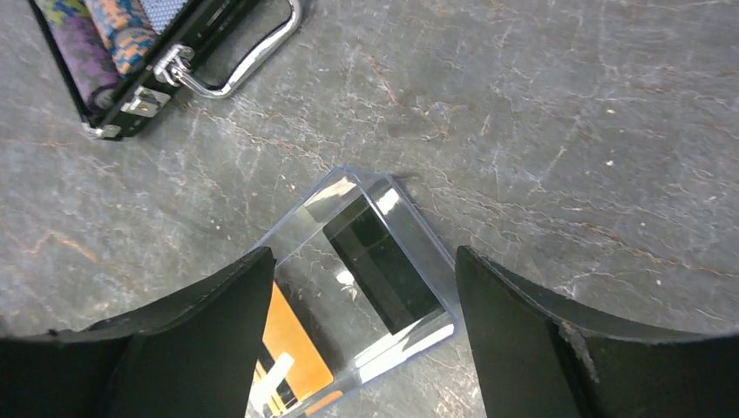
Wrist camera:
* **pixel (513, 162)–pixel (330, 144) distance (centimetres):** 11.6
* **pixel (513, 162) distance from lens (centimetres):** 20.7
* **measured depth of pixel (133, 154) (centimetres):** 33.1
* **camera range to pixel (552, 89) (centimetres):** 19.9
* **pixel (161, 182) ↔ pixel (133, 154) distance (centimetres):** 4.3
